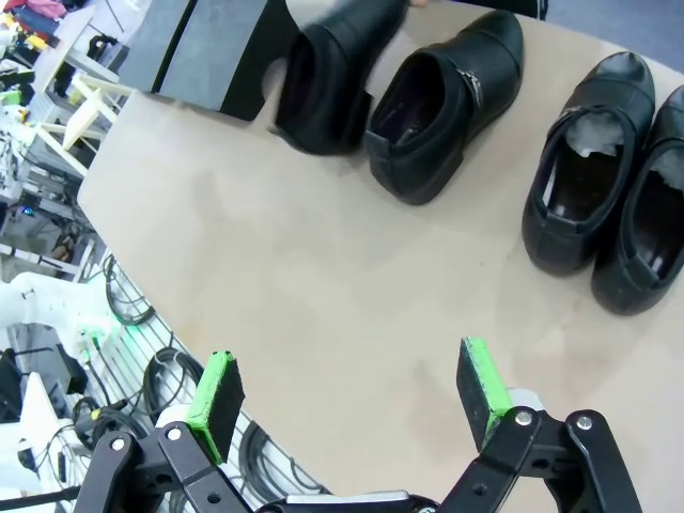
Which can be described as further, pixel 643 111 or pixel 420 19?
pixel 420 19

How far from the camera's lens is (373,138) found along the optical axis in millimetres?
309

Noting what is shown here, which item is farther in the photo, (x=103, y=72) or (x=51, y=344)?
(x=51, y=344)

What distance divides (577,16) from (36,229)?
351.4 centimetres

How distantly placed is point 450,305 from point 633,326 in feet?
0.577

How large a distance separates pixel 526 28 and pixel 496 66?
0.396ft

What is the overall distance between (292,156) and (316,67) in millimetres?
162

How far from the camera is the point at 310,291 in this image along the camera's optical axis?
423mm

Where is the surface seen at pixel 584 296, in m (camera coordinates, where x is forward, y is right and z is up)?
(0.299, 0.214, -0.027)

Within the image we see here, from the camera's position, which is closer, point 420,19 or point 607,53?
point 607,53

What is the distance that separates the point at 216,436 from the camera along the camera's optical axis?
98mm

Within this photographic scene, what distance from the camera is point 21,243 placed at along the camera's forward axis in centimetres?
214.0

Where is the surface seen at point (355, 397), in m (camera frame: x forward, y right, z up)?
(0.372, 0.012, -0.130)

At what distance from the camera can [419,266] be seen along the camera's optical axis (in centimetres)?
37.6

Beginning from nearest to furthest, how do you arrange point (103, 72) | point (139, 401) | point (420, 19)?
point (420, 19)
point (139, 401)
point (103, 72)

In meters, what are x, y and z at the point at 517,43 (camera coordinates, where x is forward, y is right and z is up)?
(0.351, 0.194, 0.248)

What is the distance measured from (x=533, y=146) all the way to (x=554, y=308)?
6.42 inches

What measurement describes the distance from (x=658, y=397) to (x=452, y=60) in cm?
35.7

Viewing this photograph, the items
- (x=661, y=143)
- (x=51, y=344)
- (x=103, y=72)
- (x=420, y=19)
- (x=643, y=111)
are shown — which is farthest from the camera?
(x=51, y=344)

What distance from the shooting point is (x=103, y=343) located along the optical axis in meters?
0.784

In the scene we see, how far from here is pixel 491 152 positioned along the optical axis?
36.7 cm

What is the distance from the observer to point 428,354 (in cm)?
35.1

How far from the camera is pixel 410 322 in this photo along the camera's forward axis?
1.201 feet
